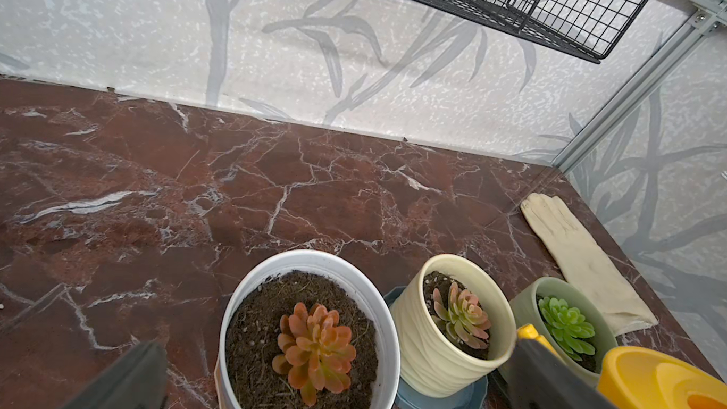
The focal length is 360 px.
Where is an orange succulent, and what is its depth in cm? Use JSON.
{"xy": [315, 352], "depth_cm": 25.4}
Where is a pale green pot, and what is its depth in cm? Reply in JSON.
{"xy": [600, 319], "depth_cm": 40.4}
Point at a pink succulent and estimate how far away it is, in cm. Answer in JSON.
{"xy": [461, 316], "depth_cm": 34.6}
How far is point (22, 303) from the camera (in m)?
0.307
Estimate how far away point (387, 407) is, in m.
0.232
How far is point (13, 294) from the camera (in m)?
0.309
